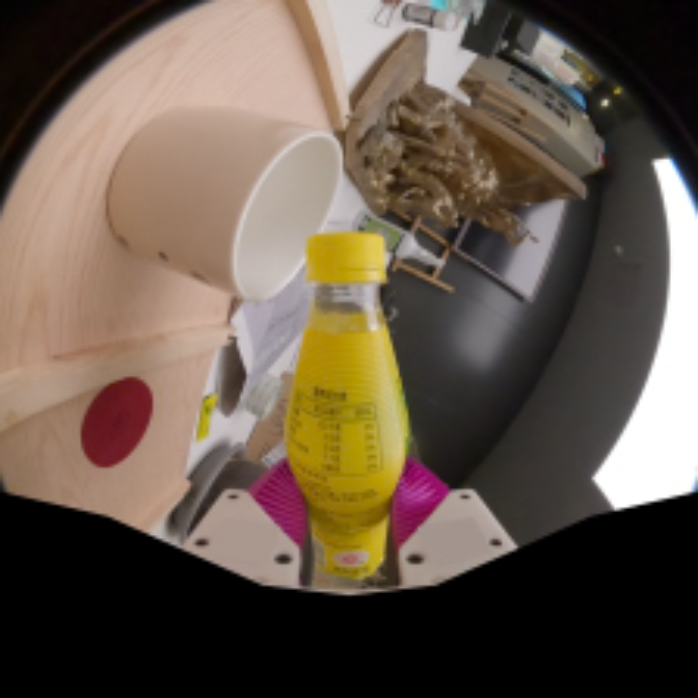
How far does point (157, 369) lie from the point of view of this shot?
Around 0.19 meters
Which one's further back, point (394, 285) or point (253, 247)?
Point (394, 285)
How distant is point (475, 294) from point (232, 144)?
Around 2.52 meters
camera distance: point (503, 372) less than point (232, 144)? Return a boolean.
False
